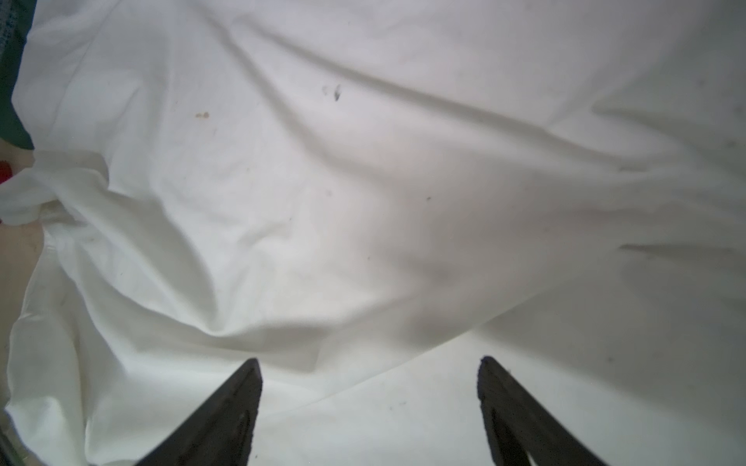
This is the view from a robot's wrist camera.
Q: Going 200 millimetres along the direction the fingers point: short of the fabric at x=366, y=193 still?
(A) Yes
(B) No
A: (B)
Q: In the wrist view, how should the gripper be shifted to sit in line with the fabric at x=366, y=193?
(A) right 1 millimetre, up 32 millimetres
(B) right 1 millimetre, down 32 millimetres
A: (A)
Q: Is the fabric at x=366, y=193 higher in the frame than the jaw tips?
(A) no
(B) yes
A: (B)
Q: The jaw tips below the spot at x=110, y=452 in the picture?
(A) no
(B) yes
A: (A)
